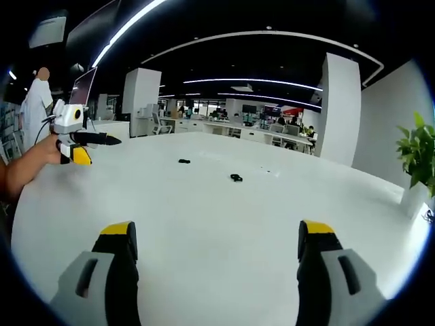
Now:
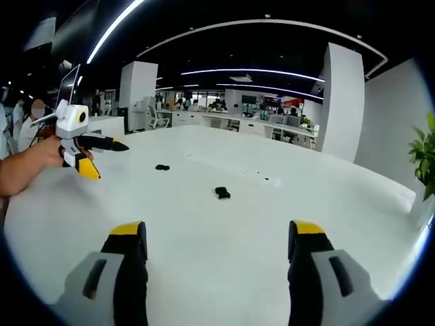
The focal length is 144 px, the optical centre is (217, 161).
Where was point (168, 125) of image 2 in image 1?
[171, 132]
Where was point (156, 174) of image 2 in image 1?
[180, 166]
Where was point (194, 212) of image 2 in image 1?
[217, 189]
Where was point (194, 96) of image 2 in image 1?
[195, 104]
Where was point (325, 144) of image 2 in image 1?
[322, 151]
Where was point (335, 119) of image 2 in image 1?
[332, 127]
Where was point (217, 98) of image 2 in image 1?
[217, 107]
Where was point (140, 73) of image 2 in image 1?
[144, 80]
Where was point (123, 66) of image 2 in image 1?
[127, 73]
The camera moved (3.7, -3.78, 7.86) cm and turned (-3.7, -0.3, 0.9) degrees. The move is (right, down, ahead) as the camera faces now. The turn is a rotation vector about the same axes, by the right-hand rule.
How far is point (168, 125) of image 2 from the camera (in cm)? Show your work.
In image 1: (171, 132)
Lens distortion: small
Without the rotation = (171, 132) rotated by (3.7, 0.3, -0.9) degrees = (171, 123)
Shift in x = 171 - 168 = 3 px, too small to triangulate
Depth ≈ 302.9 cm
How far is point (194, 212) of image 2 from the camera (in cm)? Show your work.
In image 1: (217, 189)
Lens distortion: small
Without the rotation = (217, 189) rotated by (3.7, 0.3, -0.9) degrees = (218, 179)
Shift in y = 179 - 212 = -33 px
Pixels from centre = 179 - 161 = 18 px
Depth = (focal length * move down - pixels from centre * move ahead) / shift = (144 * (-3.78) - 18 * 7.86) / (-33) = (-544.32 - 141.48) / (-33) = -685.8 / (-33) = 20.8 cm
